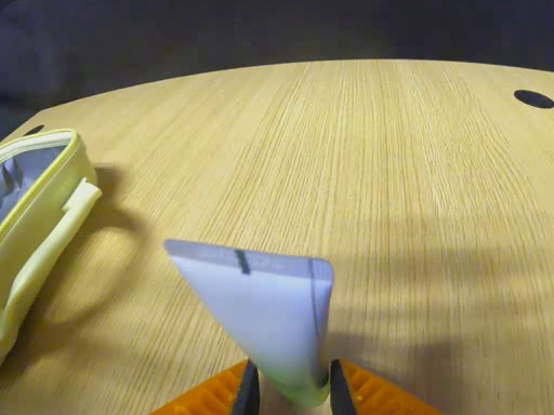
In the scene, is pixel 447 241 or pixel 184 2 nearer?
pixel 447 241

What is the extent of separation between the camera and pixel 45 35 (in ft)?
1.761

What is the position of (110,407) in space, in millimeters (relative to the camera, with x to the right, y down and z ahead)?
(-101, 132, 163)

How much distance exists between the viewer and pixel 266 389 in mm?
160

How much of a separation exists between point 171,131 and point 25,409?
375 mm

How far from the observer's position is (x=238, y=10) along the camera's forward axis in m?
0.472

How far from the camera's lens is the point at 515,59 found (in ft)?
1.419

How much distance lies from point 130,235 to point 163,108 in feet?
0.945

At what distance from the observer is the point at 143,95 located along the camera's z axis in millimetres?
571

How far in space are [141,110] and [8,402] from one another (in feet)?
1.568

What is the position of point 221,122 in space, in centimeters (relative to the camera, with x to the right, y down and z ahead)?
(-6.6, -11.6, 41.4)

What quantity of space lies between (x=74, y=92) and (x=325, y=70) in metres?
0.551

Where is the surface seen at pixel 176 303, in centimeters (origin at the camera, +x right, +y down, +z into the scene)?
(-6.7, 7.1, 22.4)

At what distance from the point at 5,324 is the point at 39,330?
0.151 feet

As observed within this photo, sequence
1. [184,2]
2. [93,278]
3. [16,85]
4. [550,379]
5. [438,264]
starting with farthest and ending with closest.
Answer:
1. [16,85]
2. [184,2]
3. [93,278]
4. [438,264]
5. [550,379]

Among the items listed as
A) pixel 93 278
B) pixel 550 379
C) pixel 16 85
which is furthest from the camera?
pixel 16 85

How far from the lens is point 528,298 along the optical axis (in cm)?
17.6

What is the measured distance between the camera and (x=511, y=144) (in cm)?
29.6

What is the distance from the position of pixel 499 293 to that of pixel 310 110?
299 millimetres

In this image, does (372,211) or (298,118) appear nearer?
(372,211)

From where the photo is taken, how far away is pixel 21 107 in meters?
0.621

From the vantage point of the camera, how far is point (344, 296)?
208mm

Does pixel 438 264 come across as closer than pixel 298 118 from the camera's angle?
Yes
